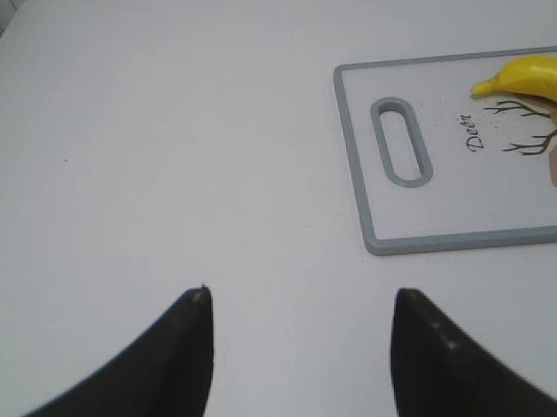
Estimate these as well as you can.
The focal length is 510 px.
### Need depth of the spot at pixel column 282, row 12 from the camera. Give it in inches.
23.5 in

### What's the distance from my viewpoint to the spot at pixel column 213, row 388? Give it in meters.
0.334 m

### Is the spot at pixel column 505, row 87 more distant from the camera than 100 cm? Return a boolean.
false

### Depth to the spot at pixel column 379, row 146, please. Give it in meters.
0.445 m

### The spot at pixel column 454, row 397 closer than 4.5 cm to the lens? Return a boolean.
false

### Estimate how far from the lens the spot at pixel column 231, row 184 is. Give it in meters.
0.439 m

